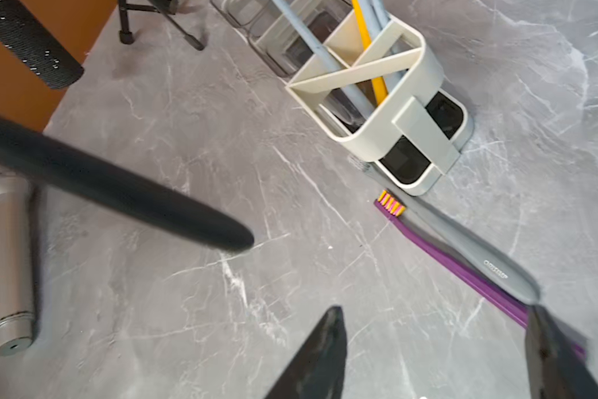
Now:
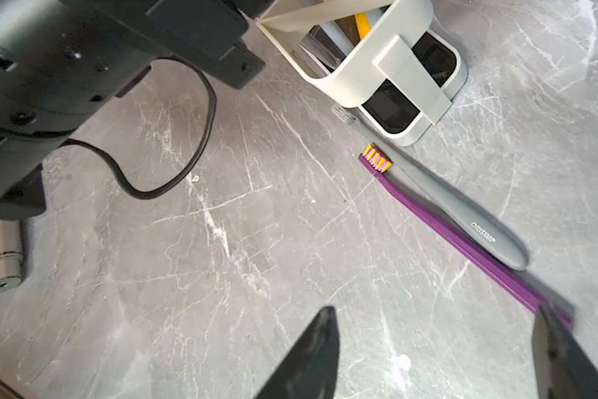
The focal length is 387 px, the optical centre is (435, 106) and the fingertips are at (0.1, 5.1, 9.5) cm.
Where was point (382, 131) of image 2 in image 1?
[397, 182]
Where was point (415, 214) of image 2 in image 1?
[430, 255]
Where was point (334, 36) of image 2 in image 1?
[352, 96]
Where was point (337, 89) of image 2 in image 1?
[358, 147]
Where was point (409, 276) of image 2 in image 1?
[425, 317]
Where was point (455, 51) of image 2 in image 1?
[462, 106]
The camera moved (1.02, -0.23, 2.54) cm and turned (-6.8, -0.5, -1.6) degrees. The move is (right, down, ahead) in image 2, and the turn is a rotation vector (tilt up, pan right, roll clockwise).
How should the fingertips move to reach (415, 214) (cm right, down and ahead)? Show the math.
Same point in image 1: (430, 255)
Lens distortion: small
Without the rotation = (430, 255) rotated by (6.8, 0.5, 1.6) degrees = (430, 204)
Disparity in x = 430 - 415 = 15 px
Pixels from centre = 430 - 435 = -5 px
Depth = (focal length · move right - pixels from centre · move ahead) / disparity = (387 · 1.02 - (-5) · 2.54) / 15 = (394.74 - (-12.7)) / 15 = 407.44 / 15 = 27.2 cm
Right of the camera ≈ -1.4 cm
Down from the camera ≈ 7.1 cm
Offset = (right, down, depth) - fingertips = (-1.4, 7.1, 27.2) - (0.1, 5.1, 9.5) = (-1.5, 2.0, 17.7) cm
Between the fingers? no
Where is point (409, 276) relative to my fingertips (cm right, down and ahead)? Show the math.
Same point in image 1: (425, 317)
Lens distortion: small, but non-square pixels can throw off triangulation
Depth by eye ≈ 26.6 cm
Right of the camera ≈ -1.8 cm
Down from the camera ≈ 10.9 cm
Offset = (right, down, depth) - fingertips = (-1.8, 10.9, 26.6) - (0.1, 5.1, 9.5) = (-1.9, 5.8, 17.1) cm
Between the fingers? no
